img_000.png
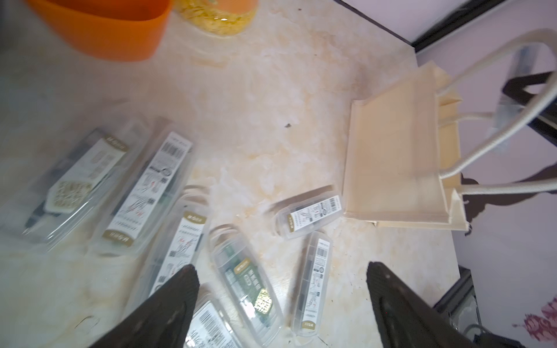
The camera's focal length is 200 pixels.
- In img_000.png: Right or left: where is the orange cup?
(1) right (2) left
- (2)
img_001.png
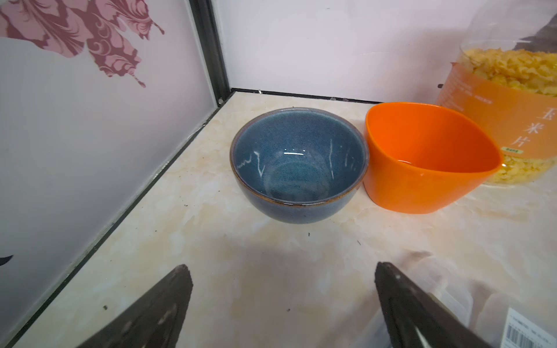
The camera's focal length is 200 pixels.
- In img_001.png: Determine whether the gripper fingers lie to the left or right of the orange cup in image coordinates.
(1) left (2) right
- (1)
